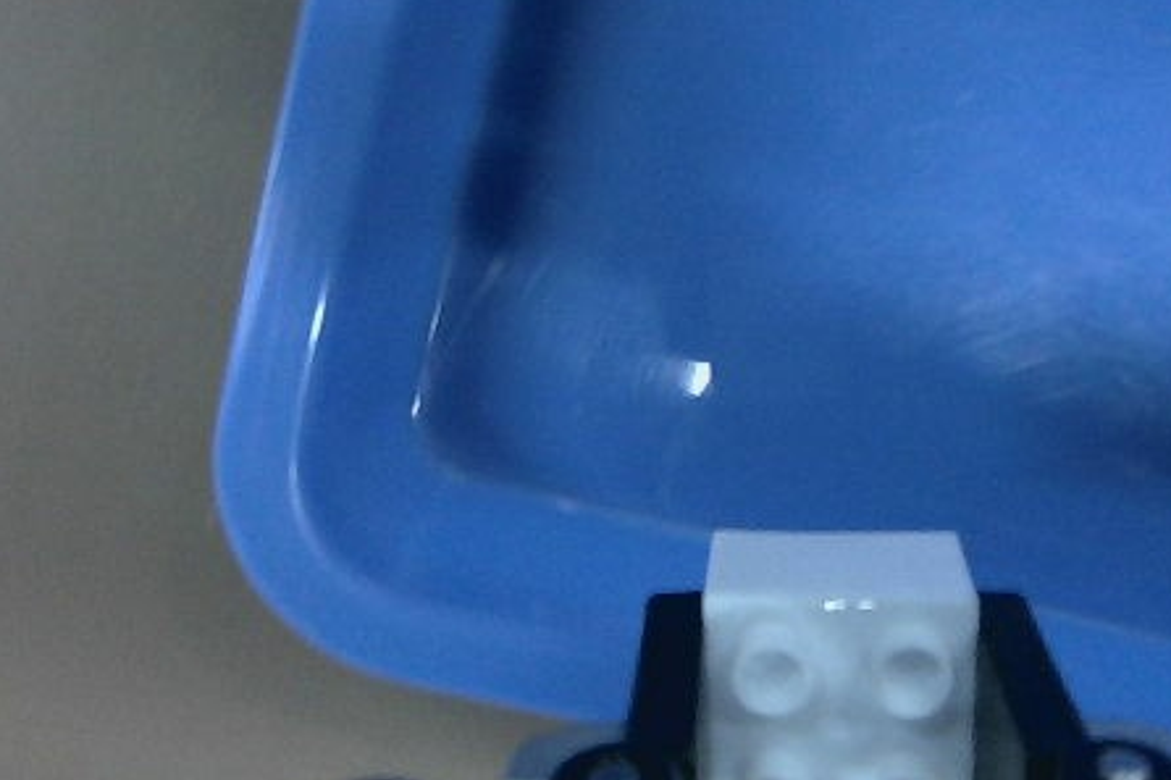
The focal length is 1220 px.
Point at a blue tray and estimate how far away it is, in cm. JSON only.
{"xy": [959, 59], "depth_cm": 21.9}
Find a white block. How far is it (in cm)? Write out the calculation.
Location: (836, 702)
Edge pixels: (702, 688), (972, 688)
Span in the image = 972 − 702 = 270 px
Physical span ≈ 2.9 cm
Distance from the camera = focal length × physical span / span in the image = 1220 × 2.9 / 270 = 13.1 cm
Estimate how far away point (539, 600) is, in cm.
23.2
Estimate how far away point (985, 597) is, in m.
0.141
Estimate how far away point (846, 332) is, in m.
0.229
